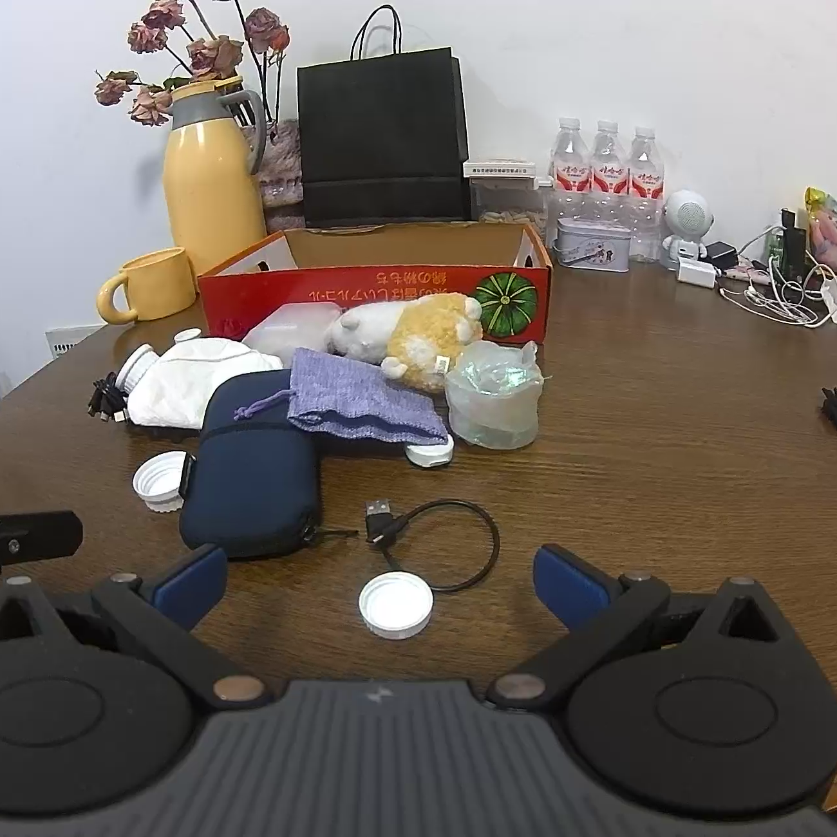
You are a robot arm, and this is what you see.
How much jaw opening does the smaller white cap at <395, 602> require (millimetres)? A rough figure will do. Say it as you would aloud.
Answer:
thirty millimetres
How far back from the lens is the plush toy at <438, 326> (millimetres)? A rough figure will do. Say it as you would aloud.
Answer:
two hundred ninety-eight millimetres
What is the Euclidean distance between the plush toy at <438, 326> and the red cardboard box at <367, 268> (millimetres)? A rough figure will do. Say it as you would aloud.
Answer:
one hundred twenty-seven millimetres
